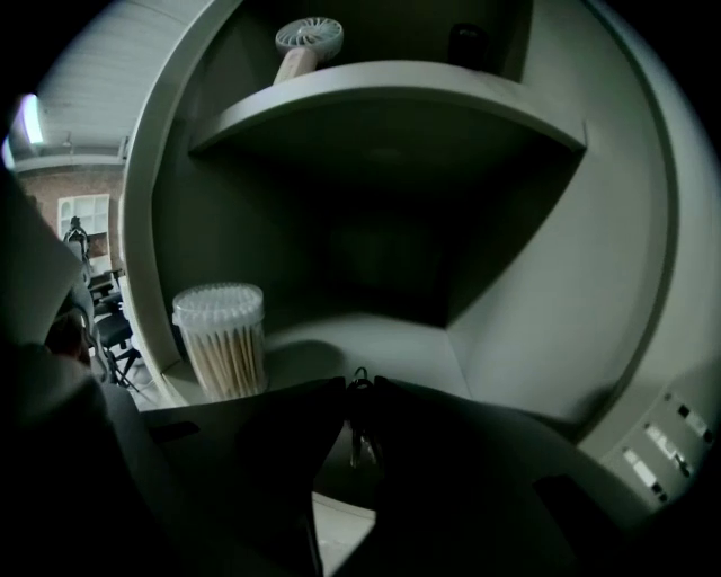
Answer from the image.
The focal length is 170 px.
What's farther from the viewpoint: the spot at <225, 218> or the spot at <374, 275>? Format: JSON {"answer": "spot at <374, 275>"}
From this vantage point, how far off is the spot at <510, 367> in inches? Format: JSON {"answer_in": 3.7}
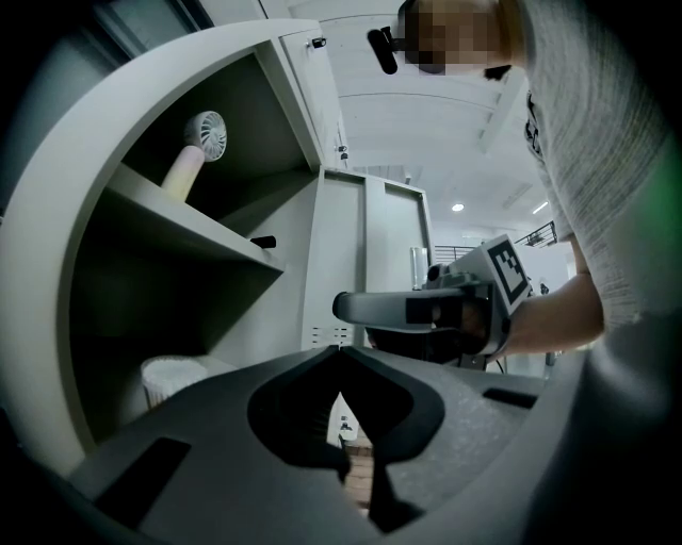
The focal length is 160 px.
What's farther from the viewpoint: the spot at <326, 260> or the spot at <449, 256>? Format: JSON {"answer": "spot at <449, 256>"}
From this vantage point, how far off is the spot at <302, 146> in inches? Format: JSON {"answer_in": 9.9}
